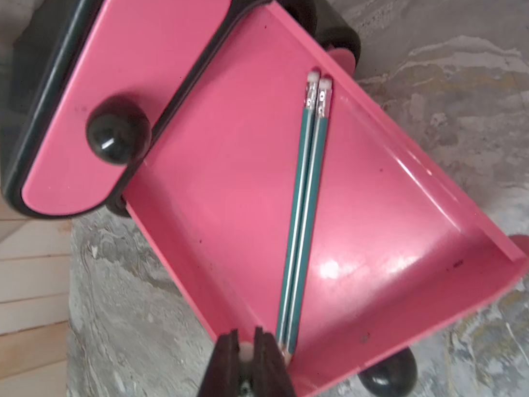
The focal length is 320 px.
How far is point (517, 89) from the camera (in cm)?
17.8
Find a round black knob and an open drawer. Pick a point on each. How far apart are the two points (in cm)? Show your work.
Round black knob: at (387, 373), depth ≈ 16.2 cm
Open drawer: at (381, 206), depth ≈ 17.7 cm
Offset across the image ≈ 7.6 cm
Depth offset = 17.7 - 16.2 = 1.5 cm
Total distance = √(offset across the image² + depth offset²) = √(7.6² + 1.5²) = 7.7 cm
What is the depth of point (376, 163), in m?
0.175
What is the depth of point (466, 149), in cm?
19.2
